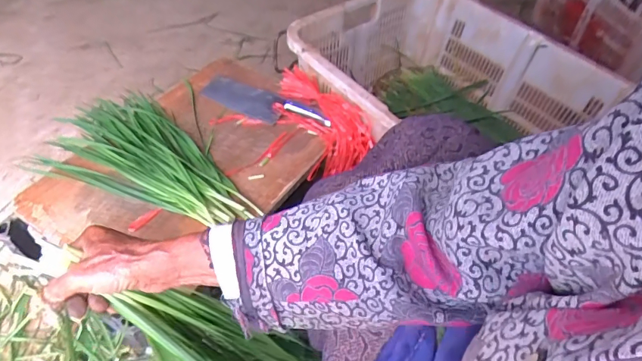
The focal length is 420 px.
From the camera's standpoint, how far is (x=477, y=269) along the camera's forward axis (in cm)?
30.0

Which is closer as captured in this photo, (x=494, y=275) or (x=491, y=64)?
(x=494, y=275)

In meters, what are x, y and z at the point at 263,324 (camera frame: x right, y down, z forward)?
(-0.053, 0.133, 0.392)

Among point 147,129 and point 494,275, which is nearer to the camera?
point 494,275

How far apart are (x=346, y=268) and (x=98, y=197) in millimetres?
514

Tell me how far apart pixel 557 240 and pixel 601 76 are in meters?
0.820

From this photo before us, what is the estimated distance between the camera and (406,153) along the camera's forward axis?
475mm

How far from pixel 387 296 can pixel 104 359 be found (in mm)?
514

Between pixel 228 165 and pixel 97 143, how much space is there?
231 mm

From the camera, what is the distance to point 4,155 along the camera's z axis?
1167 mm

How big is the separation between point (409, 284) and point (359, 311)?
0.047 meters

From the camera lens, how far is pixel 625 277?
8.01 inches

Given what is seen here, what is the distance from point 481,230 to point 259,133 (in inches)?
23.96

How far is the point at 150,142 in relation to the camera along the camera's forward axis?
2.448ft

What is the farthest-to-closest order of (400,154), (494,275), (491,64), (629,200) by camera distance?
(491,64) → (400,154) → (494,275) → (629,200)

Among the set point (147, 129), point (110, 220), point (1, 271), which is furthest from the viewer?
point (1, 271)

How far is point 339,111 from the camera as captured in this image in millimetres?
816

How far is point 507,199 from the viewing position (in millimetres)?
284

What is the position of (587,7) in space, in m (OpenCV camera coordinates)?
(0.883, -0.572, 1.408)

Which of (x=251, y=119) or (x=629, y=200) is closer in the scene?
(x=629, y=200)

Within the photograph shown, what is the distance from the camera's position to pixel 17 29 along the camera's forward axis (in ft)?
5.377

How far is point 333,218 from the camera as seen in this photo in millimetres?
365

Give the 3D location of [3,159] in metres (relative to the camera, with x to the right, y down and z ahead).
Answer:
(-0.866, -0.057, 1.157)
